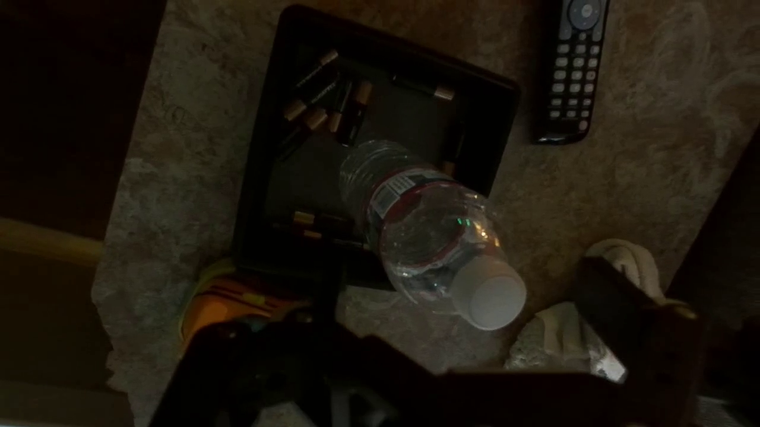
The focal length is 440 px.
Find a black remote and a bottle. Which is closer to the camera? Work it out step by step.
Black remote: at (573, 43), depth ≈ 32.8 cm
Bottle: at (426, 223), depth ≈ 19.4 cm
Comparison: 19.4 < 32.8
Closer: bottle
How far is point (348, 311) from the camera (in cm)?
38.1
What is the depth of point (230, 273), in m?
0.31
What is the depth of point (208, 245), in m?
0.33
